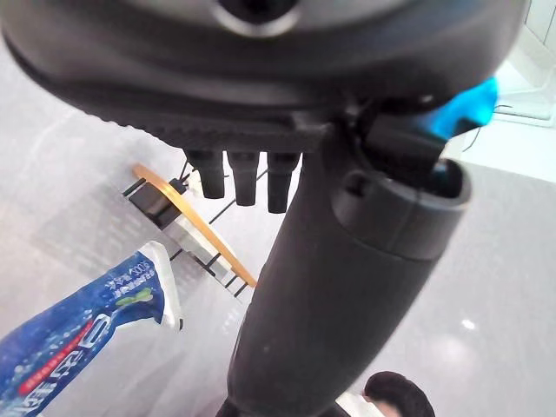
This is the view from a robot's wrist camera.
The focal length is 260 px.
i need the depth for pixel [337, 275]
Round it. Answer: 7 cm.
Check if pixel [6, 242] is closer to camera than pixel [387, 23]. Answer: No.
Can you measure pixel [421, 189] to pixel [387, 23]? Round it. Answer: 4 cm.
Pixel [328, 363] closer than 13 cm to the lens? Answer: Yes.
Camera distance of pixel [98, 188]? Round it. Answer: 39 cm.
